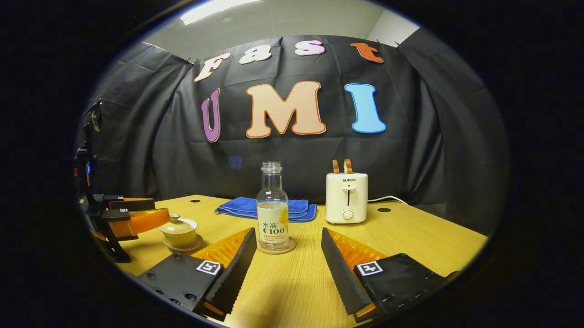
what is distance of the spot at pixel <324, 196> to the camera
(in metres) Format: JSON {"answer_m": 0.62}
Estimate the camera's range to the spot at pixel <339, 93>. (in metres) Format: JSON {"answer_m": 0.56}
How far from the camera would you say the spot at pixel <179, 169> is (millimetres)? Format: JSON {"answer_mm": 853}
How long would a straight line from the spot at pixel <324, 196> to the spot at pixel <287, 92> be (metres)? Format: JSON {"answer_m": 0.58}
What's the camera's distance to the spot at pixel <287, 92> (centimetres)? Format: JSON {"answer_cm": 62}
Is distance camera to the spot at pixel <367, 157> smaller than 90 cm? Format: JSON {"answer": true}
